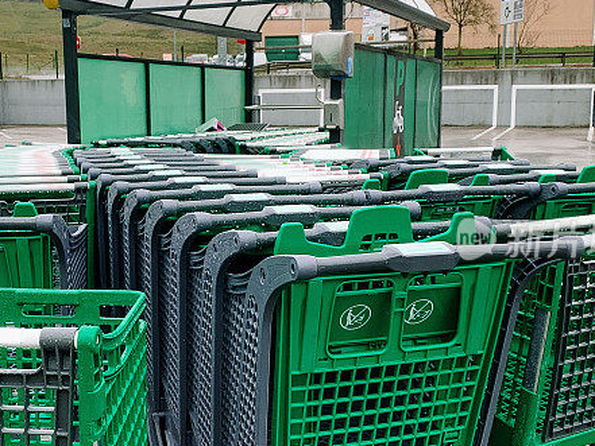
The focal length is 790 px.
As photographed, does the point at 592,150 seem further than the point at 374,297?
Yes

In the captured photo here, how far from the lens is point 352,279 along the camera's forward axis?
1890 mm

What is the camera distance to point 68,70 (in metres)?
8.11

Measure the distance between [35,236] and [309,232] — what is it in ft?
3.09

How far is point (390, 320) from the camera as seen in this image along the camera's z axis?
195 centimetres

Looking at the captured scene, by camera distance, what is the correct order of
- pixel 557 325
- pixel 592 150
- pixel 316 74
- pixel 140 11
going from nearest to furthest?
1. pixel 557 325
2. pixel 316 74
3. pixel 140 11
4. pixel 592 150

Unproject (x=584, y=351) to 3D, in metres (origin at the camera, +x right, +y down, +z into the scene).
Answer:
(0.86, 0.39, 2.47)

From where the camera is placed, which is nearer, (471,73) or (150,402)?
(150,402)

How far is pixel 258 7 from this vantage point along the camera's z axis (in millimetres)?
11928

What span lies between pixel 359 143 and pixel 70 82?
10.8 feet

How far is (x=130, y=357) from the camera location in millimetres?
1905

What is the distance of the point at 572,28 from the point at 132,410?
2171 inches

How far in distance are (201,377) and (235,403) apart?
11.5 inches

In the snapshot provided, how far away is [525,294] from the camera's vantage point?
95.3 inches

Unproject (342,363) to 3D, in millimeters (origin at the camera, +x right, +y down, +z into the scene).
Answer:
(107, 346, 1950)

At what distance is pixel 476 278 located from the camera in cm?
205

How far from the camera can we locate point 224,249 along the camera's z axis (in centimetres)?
205

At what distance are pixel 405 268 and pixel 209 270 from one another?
1.85ft

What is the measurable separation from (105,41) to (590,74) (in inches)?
1556

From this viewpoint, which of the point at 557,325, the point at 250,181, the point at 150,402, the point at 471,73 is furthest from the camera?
the point at 471,73

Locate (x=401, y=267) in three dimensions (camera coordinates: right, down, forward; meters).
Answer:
(0.24, 0.10, 1.85)

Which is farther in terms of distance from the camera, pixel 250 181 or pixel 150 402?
pixel 250 181

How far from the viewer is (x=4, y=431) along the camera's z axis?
1443 mm
